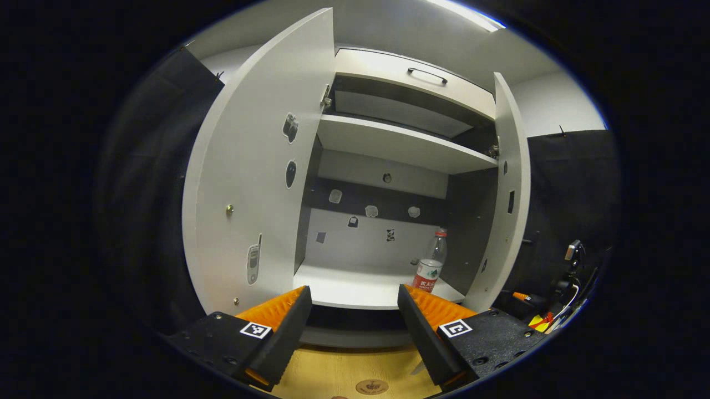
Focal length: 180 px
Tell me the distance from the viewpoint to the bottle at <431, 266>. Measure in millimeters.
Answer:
Approx. 361 millimeters
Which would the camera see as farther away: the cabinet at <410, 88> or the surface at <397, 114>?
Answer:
The surface at <397, 114>
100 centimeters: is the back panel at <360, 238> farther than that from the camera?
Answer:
No
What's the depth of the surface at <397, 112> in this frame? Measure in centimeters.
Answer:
Approx. 51.3 centimeters
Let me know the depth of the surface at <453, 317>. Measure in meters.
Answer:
Approx. 0.076 meters
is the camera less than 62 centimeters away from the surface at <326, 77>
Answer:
Yes
